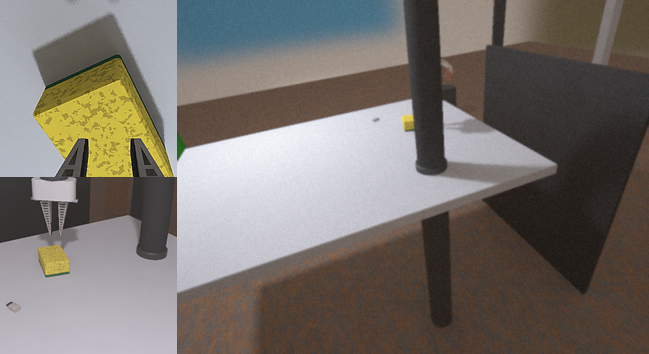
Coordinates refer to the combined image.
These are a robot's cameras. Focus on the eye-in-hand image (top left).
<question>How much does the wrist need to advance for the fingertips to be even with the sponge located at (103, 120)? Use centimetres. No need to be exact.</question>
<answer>4 centimetres</answer>
